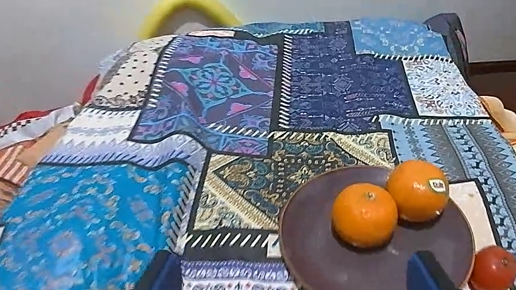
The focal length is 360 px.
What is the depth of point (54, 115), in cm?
68.7
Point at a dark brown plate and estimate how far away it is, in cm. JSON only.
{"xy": [365, 284], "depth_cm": 30.7}
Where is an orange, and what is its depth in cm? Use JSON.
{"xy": [365, 217], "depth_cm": 32.0}
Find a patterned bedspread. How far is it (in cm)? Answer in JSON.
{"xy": [198, 135], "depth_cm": 44.3}
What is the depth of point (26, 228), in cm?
29.8
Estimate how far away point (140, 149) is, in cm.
42.5
